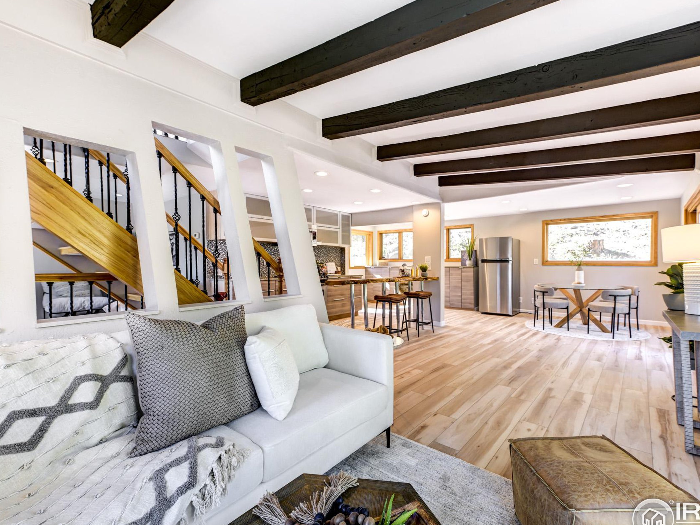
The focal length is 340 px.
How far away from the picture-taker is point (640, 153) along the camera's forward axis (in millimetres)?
3383

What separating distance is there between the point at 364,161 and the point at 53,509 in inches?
145

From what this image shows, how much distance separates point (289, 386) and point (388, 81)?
7.24ft

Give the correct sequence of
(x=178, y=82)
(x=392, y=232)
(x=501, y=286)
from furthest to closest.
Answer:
(x=392, y=232), (x=501, y=286), (x=178, y=82)

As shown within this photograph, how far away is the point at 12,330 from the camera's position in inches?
62.7

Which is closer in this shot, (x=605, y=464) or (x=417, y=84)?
(x=605, y=464)

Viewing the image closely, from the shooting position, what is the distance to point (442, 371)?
3.44 m

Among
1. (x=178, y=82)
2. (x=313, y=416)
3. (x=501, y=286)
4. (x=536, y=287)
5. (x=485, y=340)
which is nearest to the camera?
(x=313, y=416)

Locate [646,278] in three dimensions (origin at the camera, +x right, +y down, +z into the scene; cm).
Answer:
(543, 30, 593)

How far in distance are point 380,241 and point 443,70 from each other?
758 cm

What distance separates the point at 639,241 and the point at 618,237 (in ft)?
1.07

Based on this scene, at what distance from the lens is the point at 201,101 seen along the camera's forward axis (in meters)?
2.41

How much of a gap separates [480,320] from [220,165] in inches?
218

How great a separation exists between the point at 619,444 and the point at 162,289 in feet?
9.64

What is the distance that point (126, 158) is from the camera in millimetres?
2132

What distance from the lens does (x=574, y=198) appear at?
5688 mm

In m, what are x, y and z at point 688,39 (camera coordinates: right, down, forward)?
(1.88, -1.24, 1.81)

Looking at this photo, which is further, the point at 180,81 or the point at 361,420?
the point at 180,81

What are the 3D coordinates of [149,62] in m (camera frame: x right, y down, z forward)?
(-1.19, -1.19, 2.16)

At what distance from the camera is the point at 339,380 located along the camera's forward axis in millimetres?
2055

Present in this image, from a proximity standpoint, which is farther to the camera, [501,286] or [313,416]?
[501,286]

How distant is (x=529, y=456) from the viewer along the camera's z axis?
51.2 inches

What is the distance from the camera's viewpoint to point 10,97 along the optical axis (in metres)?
1.70
